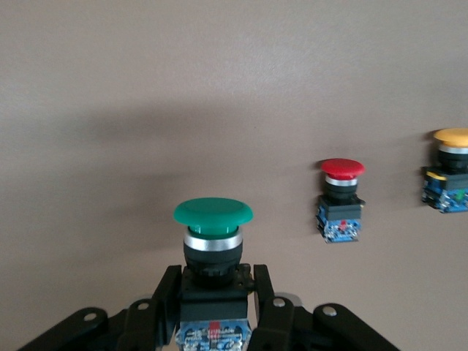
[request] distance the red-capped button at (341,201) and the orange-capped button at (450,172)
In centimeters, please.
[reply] 10.5 cm or so.
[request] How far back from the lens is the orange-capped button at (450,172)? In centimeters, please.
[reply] Roughly 26.1 cm.
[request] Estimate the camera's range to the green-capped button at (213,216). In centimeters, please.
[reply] Estimated at 13.0 cm.
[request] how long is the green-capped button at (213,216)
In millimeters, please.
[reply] Estimated 38 mm.
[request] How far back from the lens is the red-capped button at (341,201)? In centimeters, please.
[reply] The depth is 26.2 cm.
